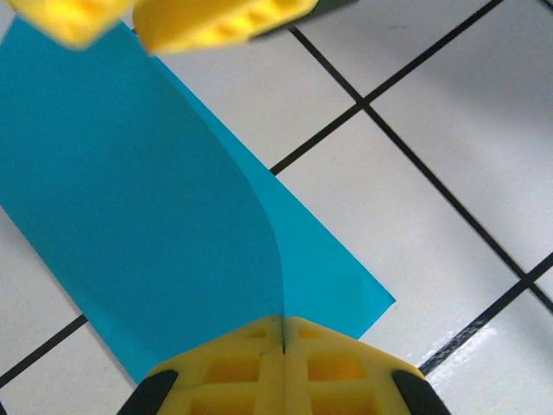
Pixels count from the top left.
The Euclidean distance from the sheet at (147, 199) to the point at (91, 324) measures 5.7 cm.
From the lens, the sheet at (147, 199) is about 15.0 cm away.
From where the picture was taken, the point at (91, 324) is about 14.2 cm away.
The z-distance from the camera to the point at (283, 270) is 14.3 cm.
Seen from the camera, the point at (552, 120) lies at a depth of 14.8 cm.
